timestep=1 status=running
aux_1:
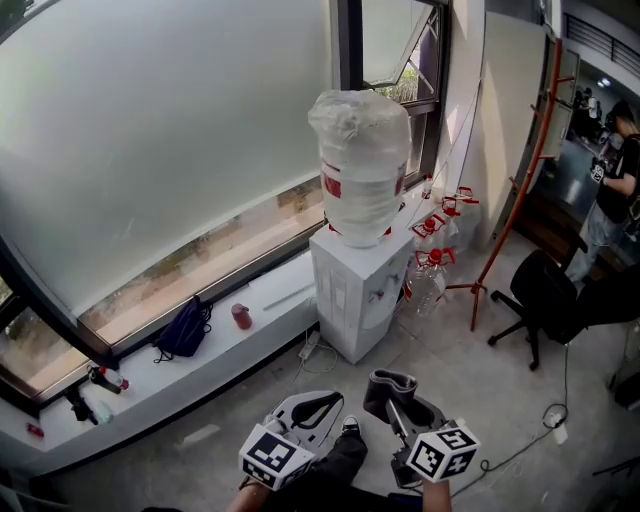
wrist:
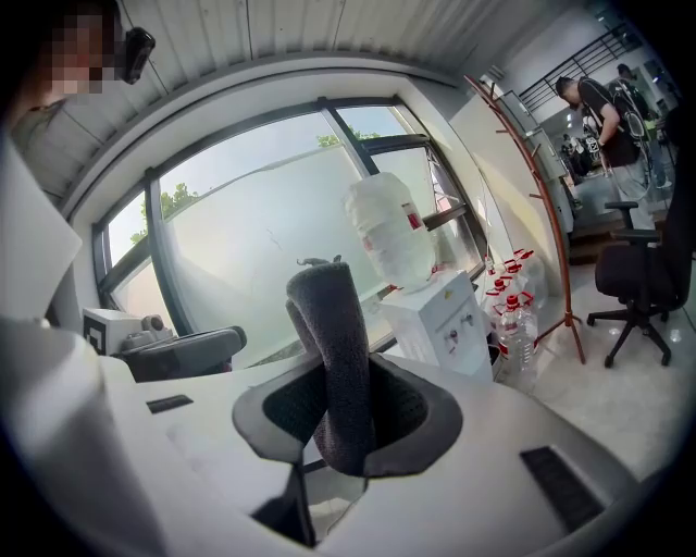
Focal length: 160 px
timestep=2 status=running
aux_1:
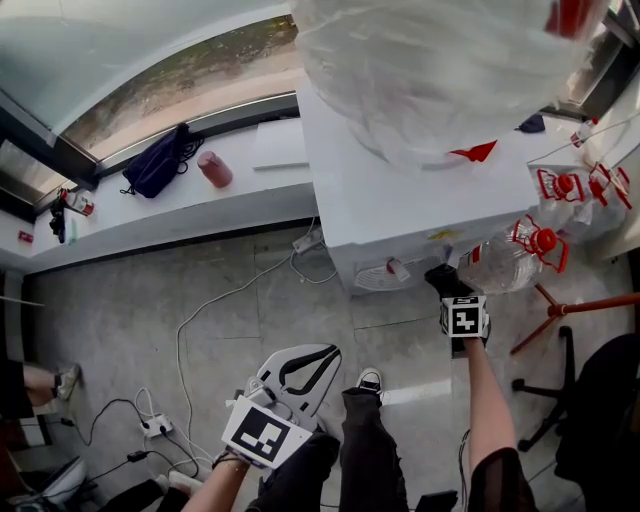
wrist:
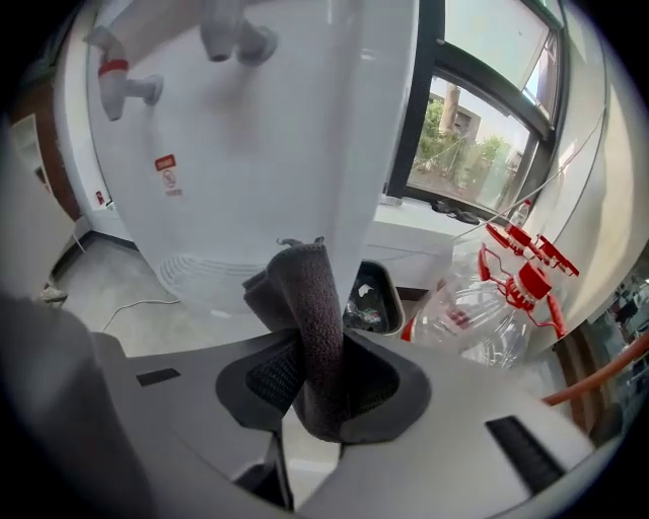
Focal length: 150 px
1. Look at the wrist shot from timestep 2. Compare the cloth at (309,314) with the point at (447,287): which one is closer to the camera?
The cloth at (309,314) is the nearer one.
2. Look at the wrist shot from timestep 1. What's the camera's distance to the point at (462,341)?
Roughly 57.9 cm.
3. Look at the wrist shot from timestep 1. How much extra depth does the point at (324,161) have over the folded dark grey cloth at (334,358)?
Looks like 108.2 cm.
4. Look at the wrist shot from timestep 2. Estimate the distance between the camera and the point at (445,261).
Depth: 49.5 cm.
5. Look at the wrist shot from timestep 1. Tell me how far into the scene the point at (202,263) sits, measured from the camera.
About 92.5 cm.
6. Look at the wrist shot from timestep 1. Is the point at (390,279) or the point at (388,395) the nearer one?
That's the point at (388,395).
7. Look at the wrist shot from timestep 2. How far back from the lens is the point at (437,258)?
Depth: 49.7 cm.
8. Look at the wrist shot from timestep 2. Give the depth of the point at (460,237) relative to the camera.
That's 41.0 cm.
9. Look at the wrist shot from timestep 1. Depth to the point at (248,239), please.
Depth: 101.4 cm.
